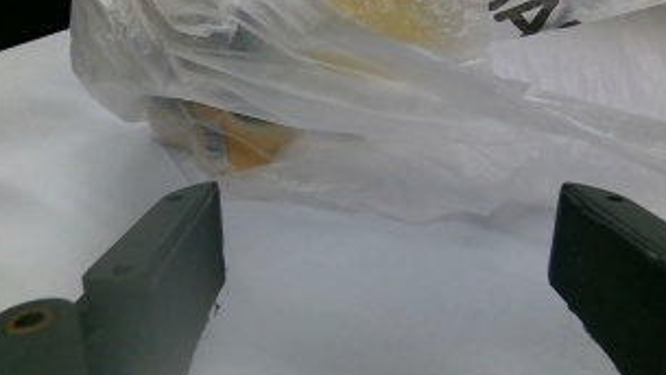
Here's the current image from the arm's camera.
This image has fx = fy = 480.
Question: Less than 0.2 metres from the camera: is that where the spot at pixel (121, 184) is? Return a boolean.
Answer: false

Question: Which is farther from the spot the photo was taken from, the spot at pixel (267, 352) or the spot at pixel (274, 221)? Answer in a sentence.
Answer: Of the two, the spot at pixel (267, 352) and the spot at pixel (274, 221), the farther is the spot at pixel (274, 221).

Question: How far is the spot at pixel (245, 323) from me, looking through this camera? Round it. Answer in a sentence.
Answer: In camera coordinates, the spot at pixel (245, 323) has a depth of 0.21 metres.

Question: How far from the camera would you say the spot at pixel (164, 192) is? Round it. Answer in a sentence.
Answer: The depth of the spot at pixel (164, 192) is 0.29 metres.

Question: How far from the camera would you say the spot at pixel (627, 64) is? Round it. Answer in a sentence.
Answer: The camera sees the spot at pixel (627, 64) at a depth of 0.24 metres.

